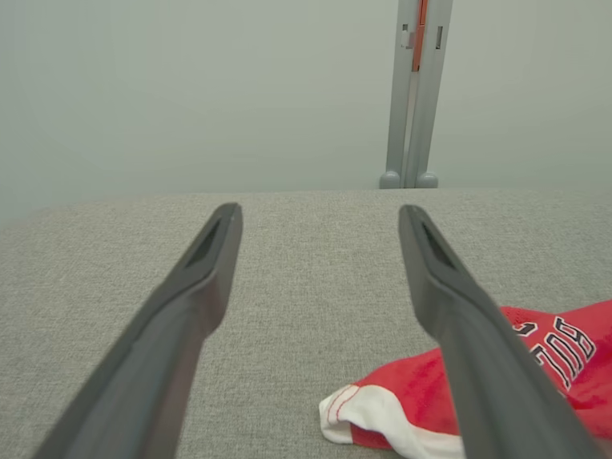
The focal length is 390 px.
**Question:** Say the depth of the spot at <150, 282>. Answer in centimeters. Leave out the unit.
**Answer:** 30

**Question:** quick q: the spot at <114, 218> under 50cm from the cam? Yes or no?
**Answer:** yes

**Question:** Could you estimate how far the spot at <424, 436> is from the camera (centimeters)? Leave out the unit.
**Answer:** 19

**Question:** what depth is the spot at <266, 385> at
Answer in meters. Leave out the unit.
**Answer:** 0.23

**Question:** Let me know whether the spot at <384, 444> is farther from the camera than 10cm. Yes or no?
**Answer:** yes

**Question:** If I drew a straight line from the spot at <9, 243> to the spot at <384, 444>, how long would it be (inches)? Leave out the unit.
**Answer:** 15

